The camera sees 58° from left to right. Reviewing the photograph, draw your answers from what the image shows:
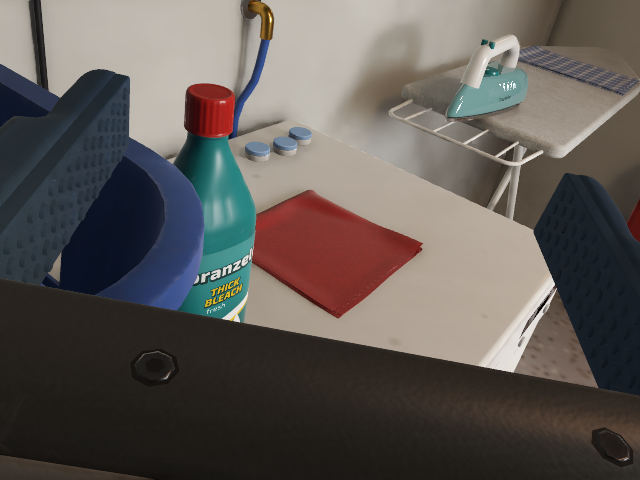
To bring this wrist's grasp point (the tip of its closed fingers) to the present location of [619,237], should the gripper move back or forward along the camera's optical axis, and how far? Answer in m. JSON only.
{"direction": "back", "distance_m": 0.023}

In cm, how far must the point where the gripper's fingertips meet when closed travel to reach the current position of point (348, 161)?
84.2

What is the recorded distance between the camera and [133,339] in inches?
2.43

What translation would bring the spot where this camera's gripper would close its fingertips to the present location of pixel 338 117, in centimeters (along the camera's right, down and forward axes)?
(3.4, -24.6, 112.0)

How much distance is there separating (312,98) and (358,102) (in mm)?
186

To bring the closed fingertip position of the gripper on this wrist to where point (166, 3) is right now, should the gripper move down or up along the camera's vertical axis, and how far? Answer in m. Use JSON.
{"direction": "up", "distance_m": 0.296}

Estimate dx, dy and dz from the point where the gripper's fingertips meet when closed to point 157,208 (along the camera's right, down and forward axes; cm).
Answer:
(-8.6, 0.6, 13.3)

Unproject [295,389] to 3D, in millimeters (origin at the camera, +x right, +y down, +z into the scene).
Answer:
(-3, 16, 61)

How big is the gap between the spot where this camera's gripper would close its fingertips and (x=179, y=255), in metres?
0.117

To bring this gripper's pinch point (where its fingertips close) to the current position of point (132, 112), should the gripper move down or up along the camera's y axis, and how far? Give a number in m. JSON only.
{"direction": "up", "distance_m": 0.158}

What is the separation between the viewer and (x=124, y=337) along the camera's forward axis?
6.2 cm

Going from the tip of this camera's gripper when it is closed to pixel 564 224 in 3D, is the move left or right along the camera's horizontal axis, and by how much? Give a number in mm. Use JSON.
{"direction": "right", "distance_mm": 54}

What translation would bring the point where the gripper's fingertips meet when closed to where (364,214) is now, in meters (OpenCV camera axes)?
(0.058, -0.016, 0.693)

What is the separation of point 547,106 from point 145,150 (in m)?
1.215

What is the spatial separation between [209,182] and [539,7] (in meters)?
1.952

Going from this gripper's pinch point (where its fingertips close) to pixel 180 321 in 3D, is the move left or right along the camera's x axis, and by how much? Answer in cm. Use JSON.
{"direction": "left", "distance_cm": 2.2}

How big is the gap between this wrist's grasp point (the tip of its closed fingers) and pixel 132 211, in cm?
19.3

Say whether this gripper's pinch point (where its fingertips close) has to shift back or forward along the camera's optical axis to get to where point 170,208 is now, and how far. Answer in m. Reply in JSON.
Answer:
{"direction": "forward", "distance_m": 0.122}

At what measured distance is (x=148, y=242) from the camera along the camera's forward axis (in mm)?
294

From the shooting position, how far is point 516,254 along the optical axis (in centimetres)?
82.0
